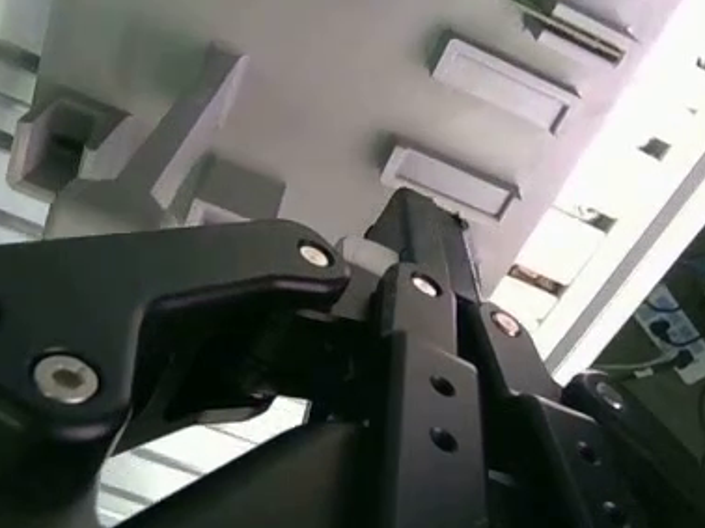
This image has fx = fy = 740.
Order the point at x=441, y=413 and the point at x=183, y=79 by distance to the camera: which is closest?
=> point at x=441, y=413
Hey, which is nearer the camera, the point at x=446, y=219 or the point at x=702, y=219?
=> point at x=446, y=219
Is the point at x=71, y=314 farther from the camera than the point at x=53, y=142, or is it the other way around?
=> point at x=53, y=142
Please report the distance between the lens and the point at x=577, y=245. Measure in centimeters. Number only.
=> 33.8
Distance of the point at x=441, y=413 relative to the point at x=71, y=314? Measure in centimeters. Number only.
=> 4.5
